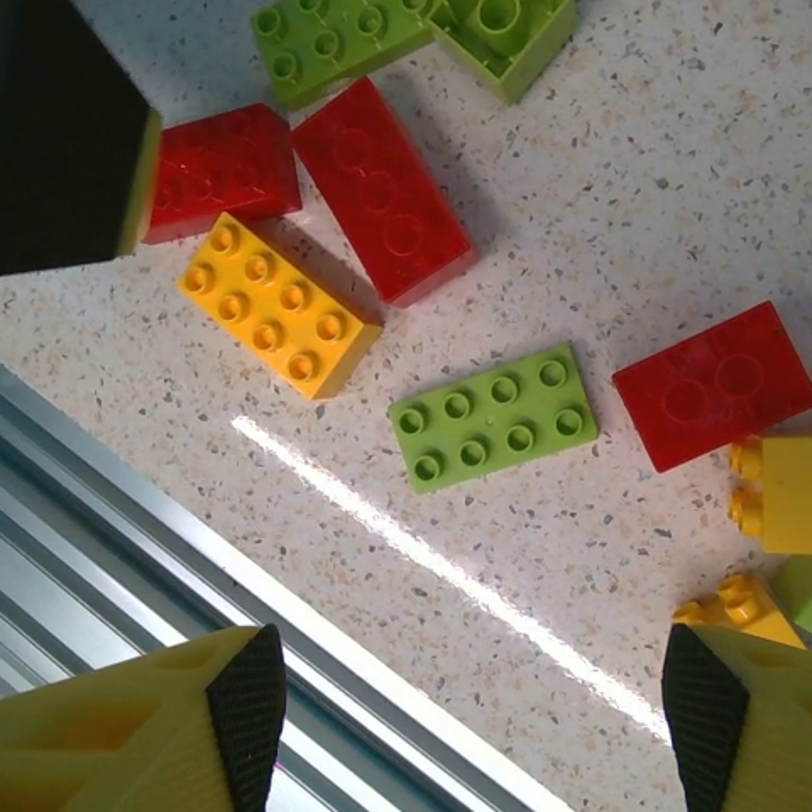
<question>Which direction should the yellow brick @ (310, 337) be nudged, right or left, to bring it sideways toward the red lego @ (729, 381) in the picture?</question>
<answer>Right.</answer>
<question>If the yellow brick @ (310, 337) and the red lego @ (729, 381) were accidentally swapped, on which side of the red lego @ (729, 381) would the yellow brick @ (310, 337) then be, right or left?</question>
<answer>Right.</answer>
